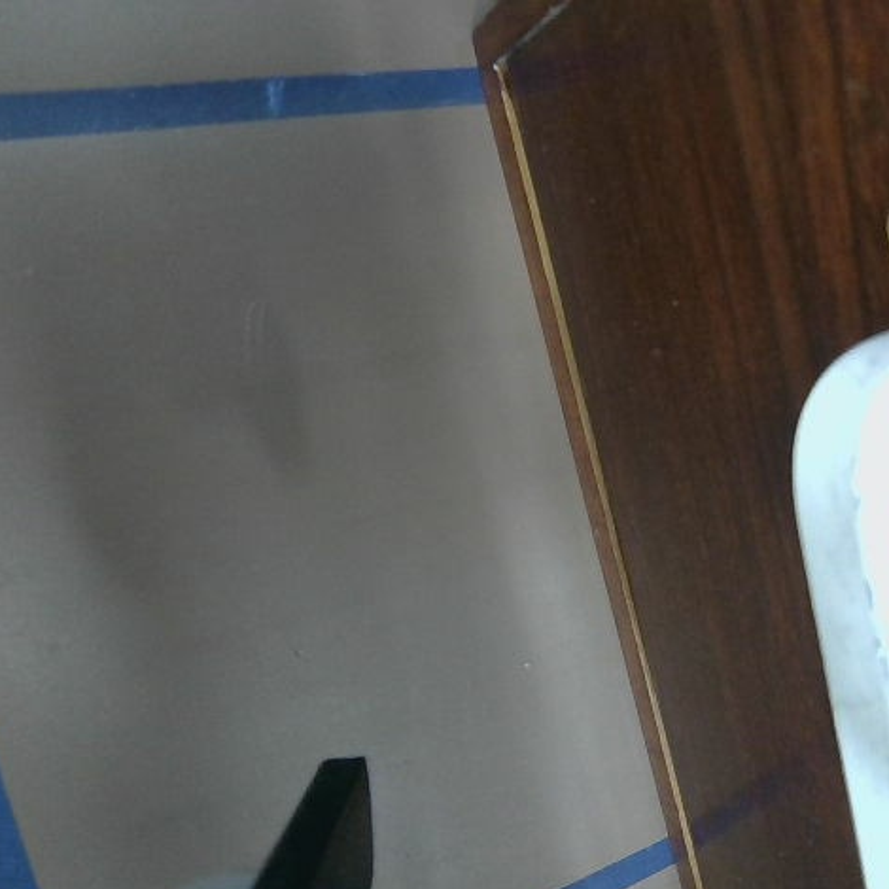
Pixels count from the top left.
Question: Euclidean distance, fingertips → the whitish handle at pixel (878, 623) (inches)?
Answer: 2.7

